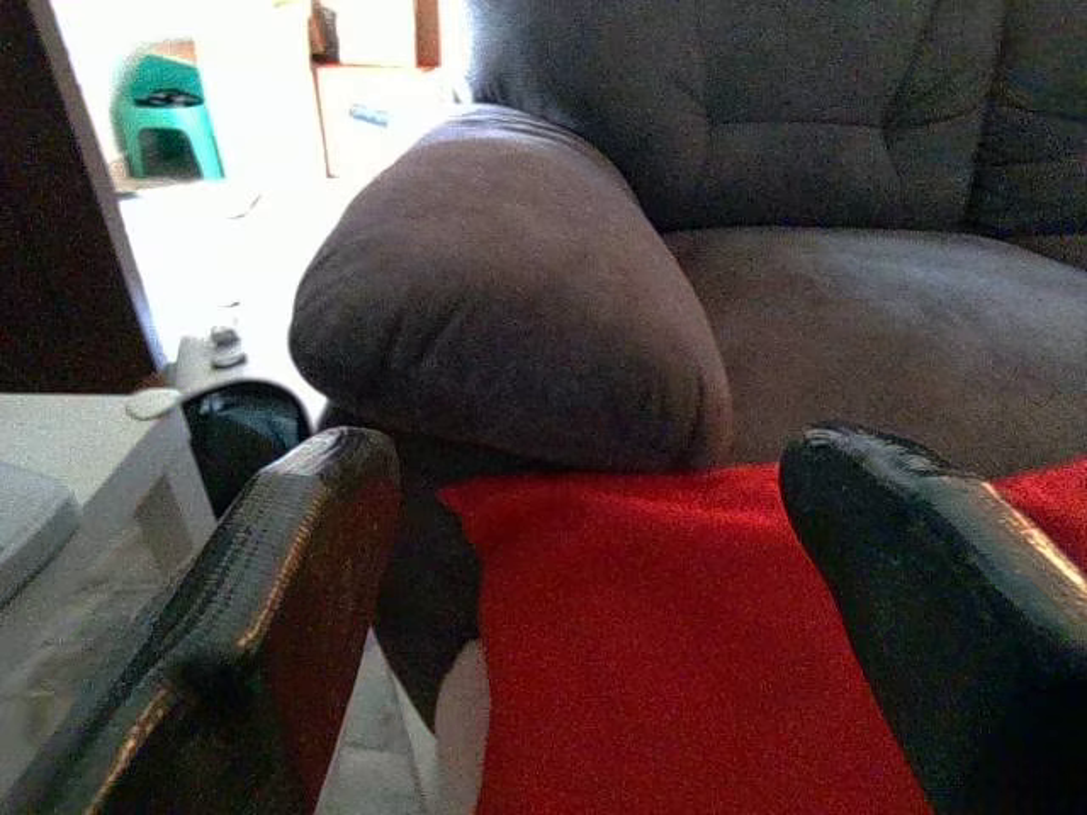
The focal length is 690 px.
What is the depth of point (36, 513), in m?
0.461
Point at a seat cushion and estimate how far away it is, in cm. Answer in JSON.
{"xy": [945, 340], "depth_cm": 53.4}
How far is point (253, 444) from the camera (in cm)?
94.1
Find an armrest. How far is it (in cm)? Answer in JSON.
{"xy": [496, 301], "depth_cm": 34.4}
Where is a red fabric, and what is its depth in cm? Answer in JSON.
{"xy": [673, 669], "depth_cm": 34.6}
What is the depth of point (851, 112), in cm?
81.7
